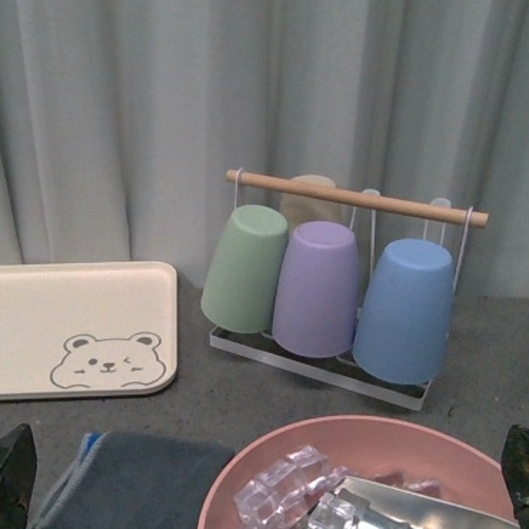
[request] from the fingertips, is the cloth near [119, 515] under 0.2 meters away
Return a boolean.
[reply] False
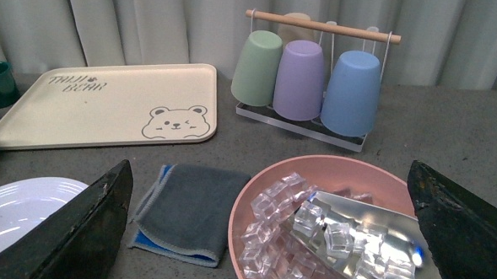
[request] from the fingertips, is the cloth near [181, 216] under 0.5 meters away
Return a boolean.
[reply] True
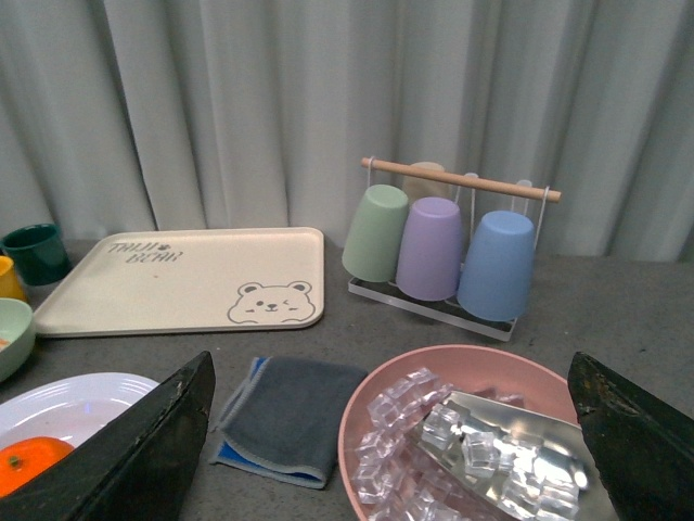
[request] from the fingertips, is the orange near [29, 456] under 0.5 meters away
Return a boolean.
[reply] True
